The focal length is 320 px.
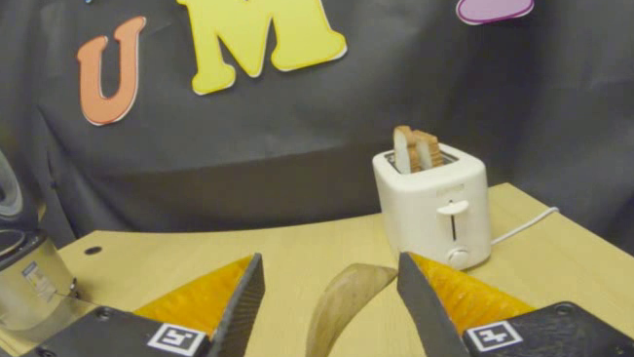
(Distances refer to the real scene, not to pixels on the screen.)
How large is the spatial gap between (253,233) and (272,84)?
36.9cm

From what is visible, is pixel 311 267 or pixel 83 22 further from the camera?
pixel 83 22

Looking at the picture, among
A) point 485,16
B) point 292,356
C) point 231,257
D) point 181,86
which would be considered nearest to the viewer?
point 292,356

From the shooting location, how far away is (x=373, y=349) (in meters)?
0.29

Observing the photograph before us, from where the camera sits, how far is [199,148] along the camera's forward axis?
0.69 metres

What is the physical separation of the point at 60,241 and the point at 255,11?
4.204 feet

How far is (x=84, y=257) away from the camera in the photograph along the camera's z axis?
65.5cm

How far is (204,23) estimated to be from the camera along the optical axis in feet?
2.06

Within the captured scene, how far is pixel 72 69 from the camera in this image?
2.714 feet

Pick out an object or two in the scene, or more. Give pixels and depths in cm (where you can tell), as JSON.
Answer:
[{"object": "wooden table", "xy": [579, 278]}, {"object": "rice cooker", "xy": [5, 263]}, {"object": "wooden spoon", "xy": [336, 322]}, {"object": "white toaster", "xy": [431, 205], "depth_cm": 35.3}]

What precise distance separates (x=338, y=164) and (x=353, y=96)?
151 millimetres

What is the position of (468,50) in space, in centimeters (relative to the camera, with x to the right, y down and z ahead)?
(26.9, -24.9, 47.6)

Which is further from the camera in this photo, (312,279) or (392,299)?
(312,279)

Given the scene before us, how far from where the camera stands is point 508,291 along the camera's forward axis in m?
0.31

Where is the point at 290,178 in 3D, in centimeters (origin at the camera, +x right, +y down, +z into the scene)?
(-5.3, 0.1, 65.4)

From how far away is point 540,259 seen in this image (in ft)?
1.13

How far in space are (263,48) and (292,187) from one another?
1.084ft

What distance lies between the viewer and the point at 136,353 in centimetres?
6.0
